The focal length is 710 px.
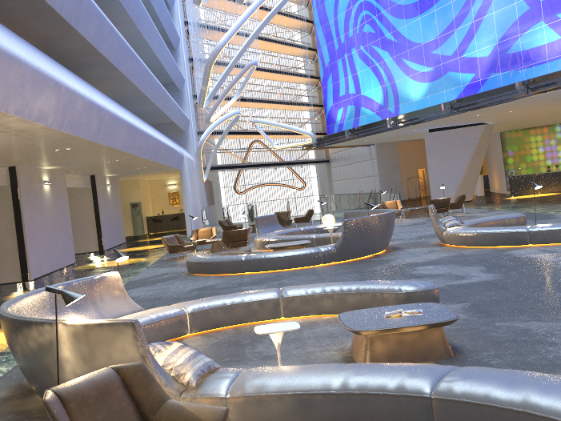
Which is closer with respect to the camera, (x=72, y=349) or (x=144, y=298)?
(x=72, y=349)

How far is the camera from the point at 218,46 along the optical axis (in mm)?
28463

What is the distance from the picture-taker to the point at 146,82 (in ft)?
85.1

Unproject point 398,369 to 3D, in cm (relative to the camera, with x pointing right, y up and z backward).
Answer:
(87, -117, -531)

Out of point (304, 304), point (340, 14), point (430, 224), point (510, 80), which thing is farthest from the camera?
point (340, 14)

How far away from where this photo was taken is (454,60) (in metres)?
32.7

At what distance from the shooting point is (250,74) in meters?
35.6

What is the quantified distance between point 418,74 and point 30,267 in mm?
22334

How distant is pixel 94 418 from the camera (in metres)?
4.53

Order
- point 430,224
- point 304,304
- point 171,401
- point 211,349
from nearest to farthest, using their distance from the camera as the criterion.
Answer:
point 171,401 < point 211,349 < point 304,304 < point 430,224

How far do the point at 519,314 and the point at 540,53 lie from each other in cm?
2121

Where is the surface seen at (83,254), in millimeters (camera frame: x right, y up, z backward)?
(-8671, -1922, -30905)

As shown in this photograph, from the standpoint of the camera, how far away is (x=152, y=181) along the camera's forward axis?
4823 cm

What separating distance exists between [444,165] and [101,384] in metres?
35.4

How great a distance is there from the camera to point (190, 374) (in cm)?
550

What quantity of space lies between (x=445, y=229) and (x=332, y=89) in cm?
2908

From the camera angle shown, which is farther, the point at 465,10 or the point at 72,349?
the point at 465,10

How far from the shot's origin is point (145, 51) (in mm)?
33874

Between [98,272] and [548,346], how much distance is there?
16.1 metres

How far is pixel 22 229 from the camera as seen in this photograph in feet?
67.7

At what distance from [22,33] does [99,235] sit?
47.2ft

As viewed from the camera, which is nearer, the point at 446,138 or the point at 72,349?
the point at 72,349

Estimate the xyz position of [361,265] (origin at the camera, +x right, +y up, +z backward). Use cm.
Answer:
(174, -118, -1549)
